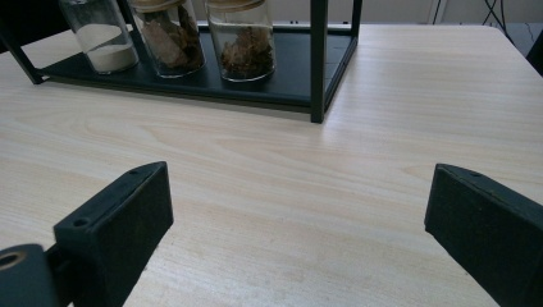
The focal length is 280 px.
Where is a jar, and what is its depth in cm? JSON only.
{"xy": [238, 17], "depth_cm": 25.8}
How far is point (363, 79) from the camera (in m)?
0.300
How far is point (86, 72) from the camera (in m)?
0.361
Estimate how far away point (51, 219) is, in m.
0.185
